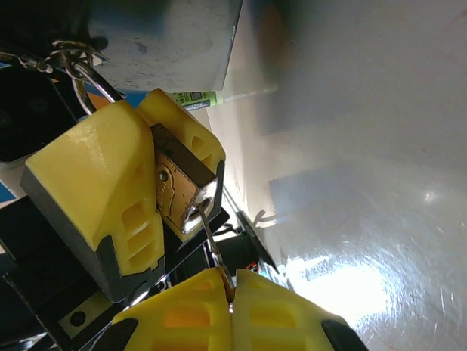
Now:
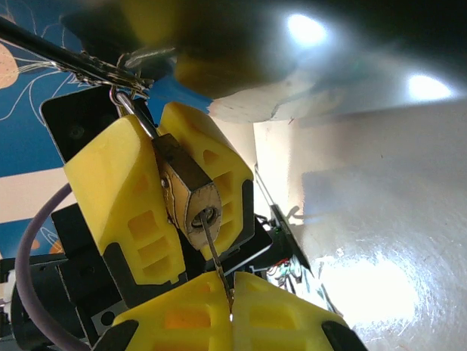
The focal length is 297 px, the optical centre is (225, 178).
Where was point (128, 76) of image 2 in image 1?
moved
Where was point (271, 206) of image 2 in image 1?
[237, 213]
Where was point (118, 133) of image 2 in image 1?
moved
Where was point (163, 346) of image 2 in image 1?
on the gripper
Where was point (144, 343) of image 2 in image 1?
on the gripper
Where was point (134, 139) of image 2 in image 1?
moved
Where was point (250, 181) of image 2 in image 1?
moved
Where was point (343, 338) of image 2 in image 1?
on the gripper
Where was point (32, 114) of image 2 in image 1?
out of view
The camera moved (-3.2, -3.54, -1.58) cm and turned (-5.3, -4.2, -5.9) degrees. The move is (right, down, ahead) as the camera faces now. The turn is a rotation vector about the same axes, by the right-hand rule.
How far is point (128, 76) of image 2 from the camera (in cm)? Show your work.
Same point in image 1: it moved, so can't triangulate
Depth by eye ≈ 12.2 cm
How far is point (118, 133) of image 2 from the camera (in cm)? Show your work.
Same point in image 1: it moved, so can't triangulate
Depth by eye ≈ 8.5 cm
